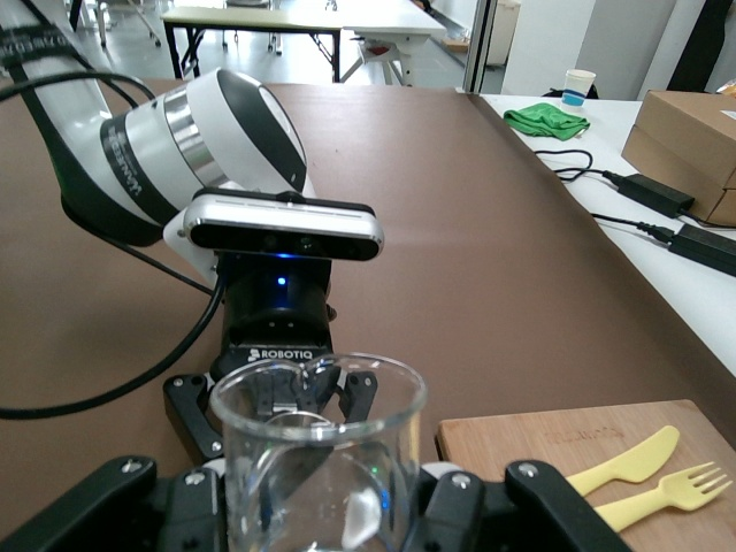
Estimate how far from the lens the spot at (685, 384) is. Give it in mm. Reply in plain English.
The depth of the spot at (685, 384) is 440 mm.
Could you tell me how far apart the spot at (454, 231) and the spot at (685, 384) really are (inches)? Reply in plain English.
The Euclidean distance from the spot at (454, 231) to the spot at (685, 384) measures 12.9 in.
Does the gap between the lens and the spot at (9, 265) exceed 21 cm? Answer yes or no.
Yes.
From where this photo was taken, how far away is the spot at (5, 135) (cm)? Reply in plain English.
The spot at (5, 135) is at a depth of 79.4 cm.
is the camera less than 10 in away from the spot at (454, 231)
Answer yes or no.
No.
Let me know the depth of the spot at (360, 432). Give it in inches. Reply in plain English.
Seen from the camera, the spot at (360, 432) lies at a depth of 4.2 in.
